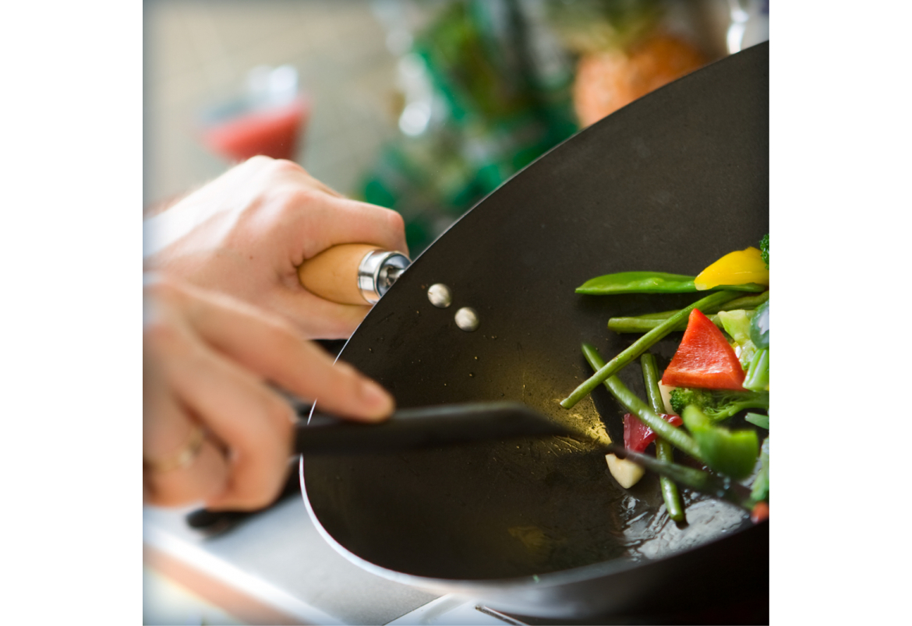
| length (the snow pea located at (x=651, y=284)) | 8.4cm |
| depth reading for the snow pea located at (x=651, y=284) | 51.9cm |
| depth at the green bean located at (x=643, y=348) | 50.5cm |
| the red bell pepper piece located at (x=704, y=358)_width | 3.1cm |
| the broccoli floret located at (x=719, y=401) distance to camera | 47.7cm |
